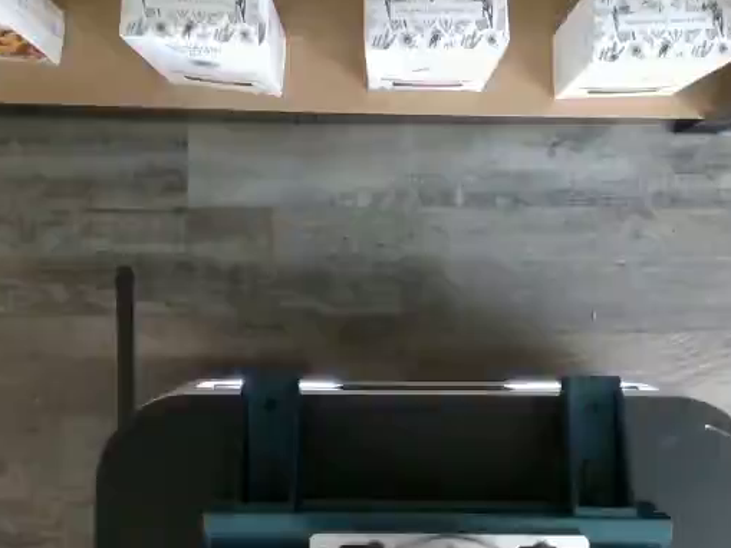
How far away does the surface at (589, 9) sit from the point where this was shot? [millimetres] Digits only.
747

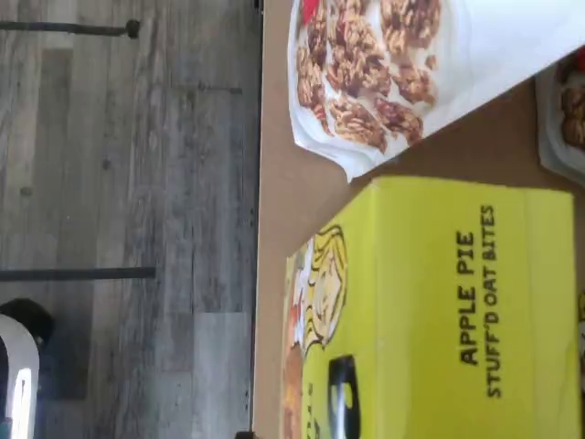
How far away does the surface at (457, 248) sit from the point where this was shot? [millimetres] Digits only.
121

